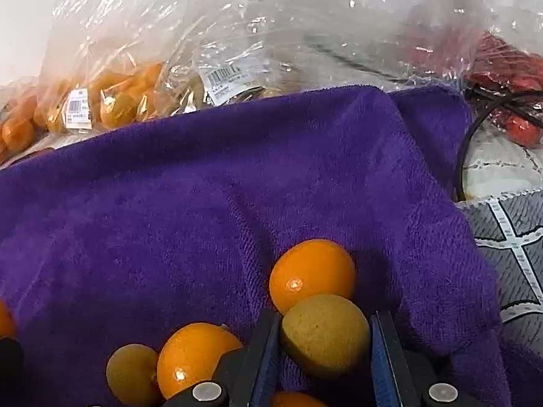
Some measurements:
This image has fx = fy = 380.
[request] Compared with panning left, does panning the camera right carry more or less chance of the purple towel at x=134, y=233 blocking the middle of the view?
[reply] Less
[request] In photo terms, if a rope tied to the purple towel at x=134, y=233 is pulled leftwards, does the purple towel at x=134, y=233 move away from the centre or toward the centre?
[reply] Away from the centre
